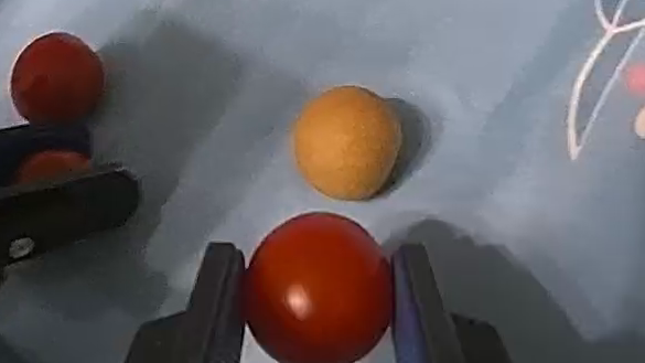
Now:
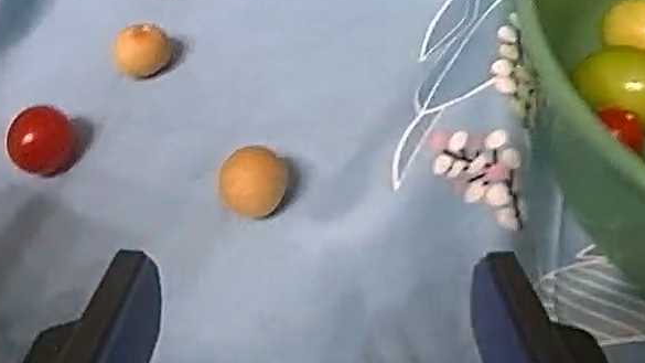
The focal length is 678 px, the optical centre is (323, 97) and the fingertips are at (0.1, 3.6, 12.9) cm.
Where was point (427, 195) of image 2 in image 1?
[628, 175]
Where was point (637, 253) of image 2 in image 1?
out of view
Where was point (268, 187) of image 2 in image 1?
[368, 157]
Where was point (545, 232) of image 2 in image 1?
out of view
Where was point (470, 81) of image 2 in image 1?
out of view
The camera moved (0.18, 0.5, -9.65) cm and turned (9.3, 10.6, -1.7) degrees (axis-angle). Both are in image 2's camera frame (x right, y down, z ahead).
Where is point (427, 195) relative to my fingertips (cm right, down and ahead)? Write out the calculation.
Same point in image 1: (628, 175)
Lens distortion: large, but it has little effect on this depth
Corrected for the turn = (628, 175) rotated by (-9.3, -10.6, 1.7) degrees = (490, 288)
Shift in y = 288 − 195 = 93 px
Pixels from centre = 288 − 97 = 191 px
Depth = (focal length × move down − pixels from centre × move ahead) ÷ shift = (678 × 0.5 − 191 × (-9.65)) ÷ 93 = (339 − (-1843.15)) ÷ 93 = 2182.15 ÷ 93 = 23.5 cm
Right of the camera = (x − centre x) × depth ÷ focal length = (427 − 323) × 23.5 ÷ 678 = 3.6 cm
Down from the camera = (y − centre y) × depth ÷ focal length = (195 − 97) × 23.5 ÷ 678 = 3.4 cm
From the fingertips = (right, down, depth) − fingertips = (3.6, 3.4, 23.5) − (0.1, 3.6, 12.9) = (3.5, -0.2, 10.6) cm
If I closed now, would that point be between the fingertips? no
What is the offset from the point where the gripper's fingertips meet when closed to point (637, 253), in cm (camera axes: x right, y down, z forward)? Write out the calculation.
Same point in image 1: out of view, so can't triangulate
Estimated depth ≈ 18.2 cm
Right of the camera ≈ 9.3 cm
Down from the camera ≈ 4.6 cm
From the fingertips = (right, down, depth) − fingertips = (9.3, 4.6, 18.2) − (0.1, 3.6, 12.9) = (9.2, 1.0, 5.3) cm
If I closed now, would that point be between the fingertips? no
